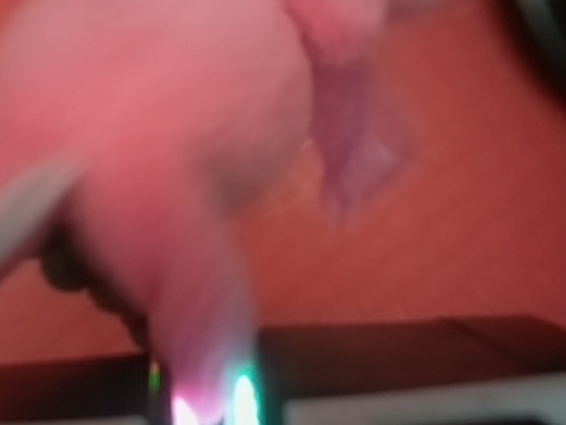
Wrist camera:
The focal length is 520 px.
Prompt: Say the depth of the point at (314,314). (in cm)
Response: Maybe 12.1 cm.

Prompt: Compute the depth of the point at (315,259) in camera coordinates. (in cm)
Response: That's 12.1 cm.

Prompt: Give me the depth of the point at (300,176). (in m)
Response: The depth is 0.119 m.

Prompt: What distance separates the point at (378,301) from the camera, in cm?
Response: About 12.4 cm.

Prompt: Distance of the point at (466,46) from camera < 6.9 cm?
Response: no

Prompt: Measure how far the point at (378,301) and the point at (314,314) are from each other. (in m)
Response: About 0.016 m.

